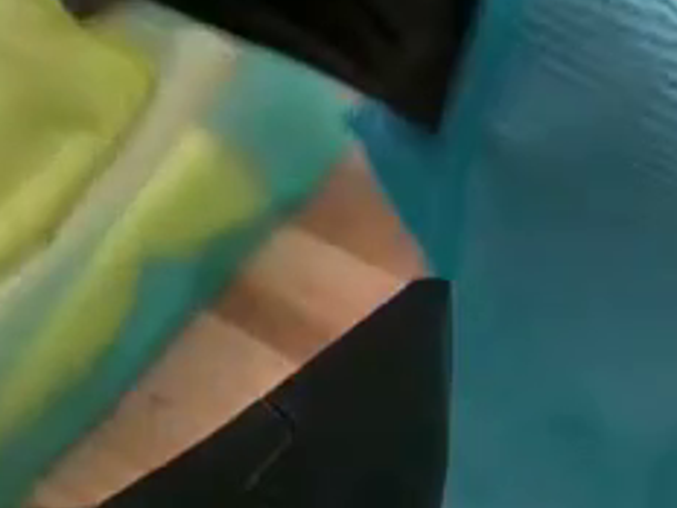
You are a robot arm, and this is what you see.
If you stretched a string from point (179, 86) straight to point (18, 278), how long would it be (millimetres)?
Approximately 89 millimetres.

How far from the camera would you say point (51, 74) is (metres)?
Approximately 0.378 metres.

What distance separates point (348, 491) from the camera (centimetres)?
Approximately 6.7 centimetres.

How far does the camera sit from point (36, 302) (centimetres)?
Approximately 35.3 centimetres.

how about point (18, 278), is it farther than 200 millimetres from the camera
Yes.

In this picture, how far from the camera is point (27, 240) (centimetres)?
Approximately 36.2 centimetres.

